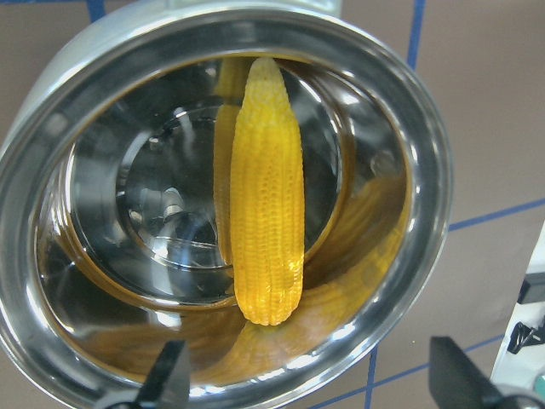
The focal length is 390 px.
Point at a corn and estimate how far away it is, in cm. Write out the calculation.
Location: (267, 195)
Edge pixels: (231, 191), (303, 191)
Apparent size = 303 - 231 = 72 px
Real size: about 4.4 cm
Depth = focal length * real size / apparent size = 390 * 4.4 / 72 = 23.8 cm
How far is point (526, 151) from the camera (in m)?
0.42
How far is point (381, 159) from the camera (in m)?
0.24
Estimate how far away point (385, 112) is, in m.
0.20
